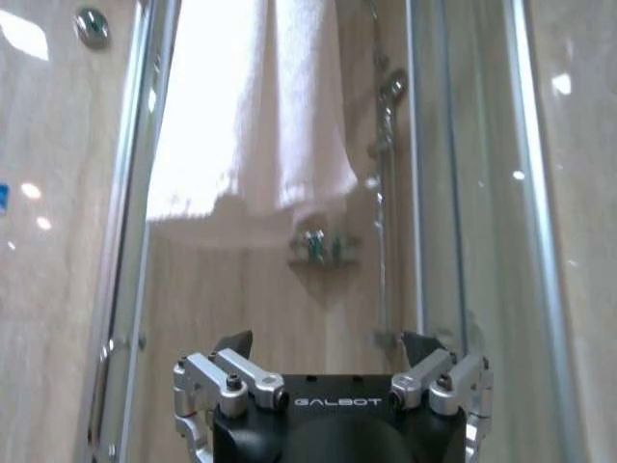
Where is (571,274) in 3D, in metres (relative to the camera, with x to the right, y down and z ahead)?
(0.514, 0.059, 0.615)

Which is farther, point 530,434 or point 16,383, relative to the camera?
point 16,383

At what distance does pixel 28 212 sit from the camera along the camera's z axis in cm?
80.7

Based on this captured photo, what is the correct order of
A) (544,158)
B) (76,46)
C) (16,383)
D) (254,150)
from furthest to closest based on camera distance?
1. (76,46)
2. (16,383)
3. (544,158)
4. (254,150)

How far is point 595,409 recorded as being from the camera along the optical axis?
58.6cm

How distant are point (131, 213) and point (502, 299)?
80.0 cm

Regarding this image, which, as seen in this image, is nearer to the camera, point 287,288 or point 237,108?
point 237,108

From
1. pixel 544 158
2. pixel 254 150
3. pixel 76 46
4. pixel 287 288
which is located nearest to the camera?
pixel 254 150

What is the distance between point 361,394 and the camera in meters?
0.126

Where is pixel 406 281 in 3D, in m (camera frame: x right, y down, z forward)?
(0.295, 0.108, 0.974)

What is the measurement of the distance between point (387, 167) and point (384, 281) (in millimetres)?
273

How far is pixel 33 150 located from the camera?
0.830 metres

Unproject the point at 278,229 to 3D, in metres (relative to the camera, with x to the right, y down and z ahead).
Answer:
(-0.044, -0.006, 0.403)

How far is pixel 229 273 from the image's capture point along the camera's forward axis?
105.9cm

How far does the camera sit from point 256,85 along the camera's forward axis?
36.7cm

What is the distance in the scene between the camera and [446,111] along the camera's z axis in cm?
50.0

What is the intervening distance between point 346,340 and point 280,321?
24.5cm

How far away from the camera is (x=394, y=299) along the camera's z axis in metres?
0.994

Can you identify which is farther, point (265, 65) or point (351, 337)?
point (351, 337)

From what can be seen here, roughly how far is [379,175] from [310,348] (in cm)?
53.9

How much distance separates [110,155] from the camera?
2.978ft

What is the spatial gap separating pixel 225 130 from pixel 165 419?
812mm

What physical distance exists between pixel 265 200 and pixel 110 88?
31.72 inches
